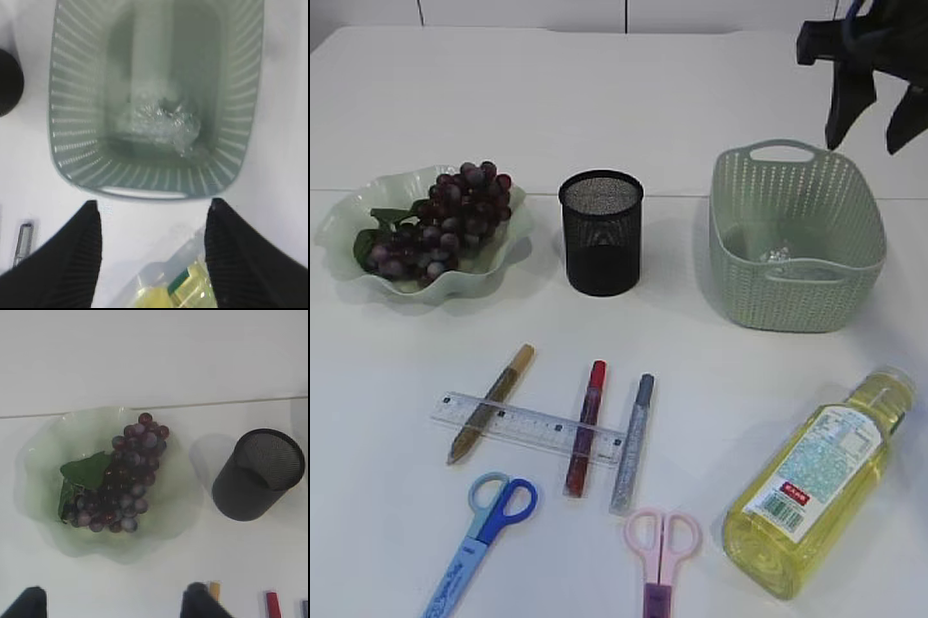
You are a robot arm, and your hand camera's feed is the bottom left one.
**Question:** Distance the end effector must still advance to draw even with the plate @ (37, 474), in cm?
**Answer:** 42.1 cm

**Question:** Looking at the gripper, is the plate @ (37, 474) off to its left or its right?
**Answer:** left

